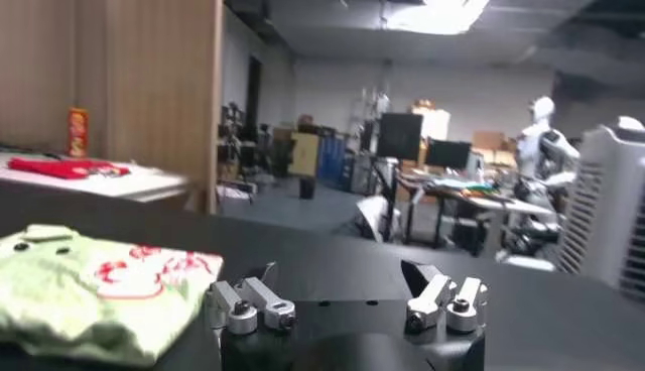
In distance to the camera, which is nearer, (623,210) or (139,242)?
(139,242)

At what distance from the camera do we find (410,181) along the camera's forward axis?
8.097ft

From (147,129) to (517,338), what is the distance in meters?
1.693

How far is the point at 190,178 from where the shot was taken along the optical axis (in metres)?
1.327

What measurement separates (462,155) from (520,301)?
3.753m

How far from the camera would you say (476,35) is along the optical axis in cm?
608.2

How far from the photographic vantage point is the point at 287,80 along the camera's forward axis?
8101mm

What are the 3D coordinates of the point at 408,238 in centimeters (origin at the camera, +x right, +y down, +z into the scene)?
(59.6, 33.4, 234.9)

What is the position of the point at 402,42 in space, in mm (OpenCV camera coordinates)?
(1608, -3044, 6796)

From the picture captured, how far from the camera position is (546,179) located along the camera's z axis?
2381mm

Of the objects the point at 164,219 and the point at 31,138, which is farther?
the point at 31,138

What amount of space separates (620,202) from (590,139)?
33.2 centimetres

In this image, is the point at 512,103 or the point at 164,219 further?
the point at 512,103

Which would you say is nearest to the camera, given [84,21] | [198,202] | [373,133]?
[198,202]

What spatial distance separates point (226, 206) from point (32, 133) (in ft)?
8.484

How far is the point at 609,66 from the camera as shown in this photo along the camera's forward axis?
6.484 metres

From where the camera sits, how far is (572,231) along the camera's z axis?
1.221m

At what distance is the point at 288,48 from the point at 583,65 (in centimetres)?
629.8

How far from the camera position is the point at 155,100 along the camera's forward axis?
157.6 centimetres

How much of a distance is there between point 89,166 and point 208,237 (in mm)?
742

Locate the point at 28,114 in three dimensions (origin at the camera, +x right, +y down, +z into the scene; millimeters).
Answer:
(-1617, -419, 1798)

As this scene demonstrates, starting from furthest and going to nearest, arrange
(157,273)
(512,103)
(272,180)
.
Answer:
(512,103) → (272,180) → (157,273)

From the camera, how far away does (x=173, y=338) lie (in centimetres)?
29.0
